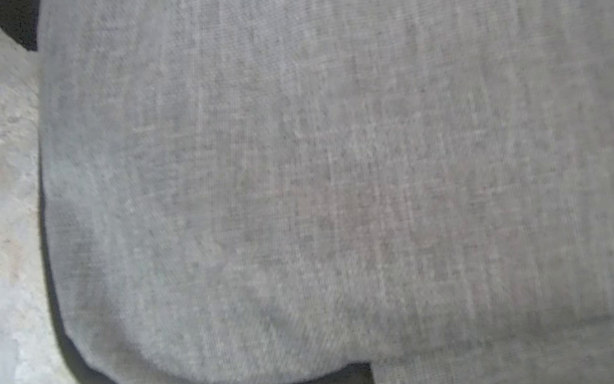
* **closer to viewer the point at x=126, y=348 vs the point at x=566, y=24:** the point at x=566, y=24
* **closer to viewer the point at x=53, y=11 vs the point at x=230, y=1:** the point at x=230, y=1
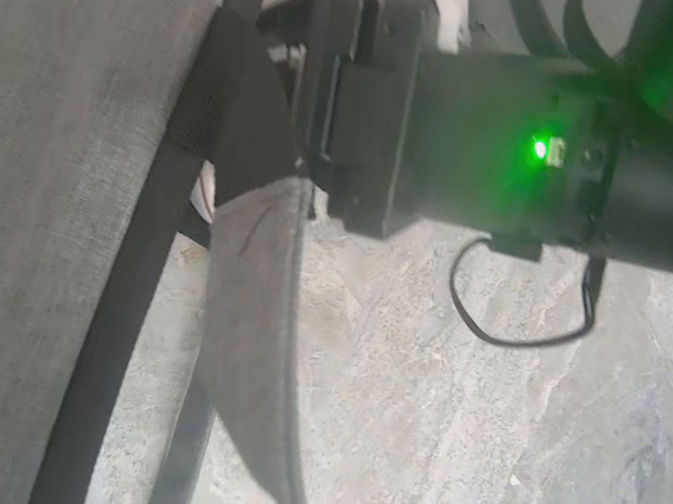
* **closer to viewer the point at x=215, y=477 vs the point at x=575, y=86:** the point at x=575, y=86
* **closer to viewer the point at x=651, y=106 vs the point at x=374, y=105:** the point at x=651, y=106
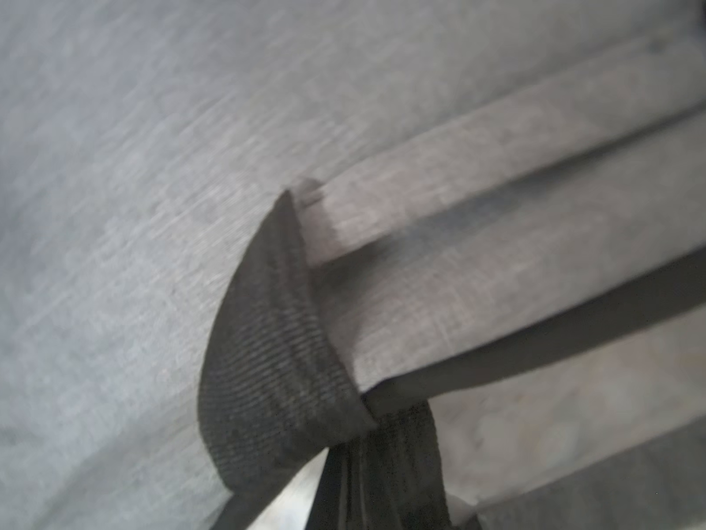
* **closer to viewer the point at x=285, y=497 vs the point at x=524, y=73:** the point at x=524, y=73
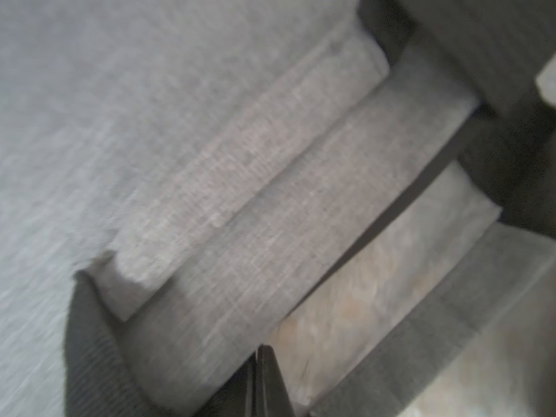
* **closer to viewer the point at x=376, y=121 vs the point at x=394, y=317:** the point at x=376, y=121
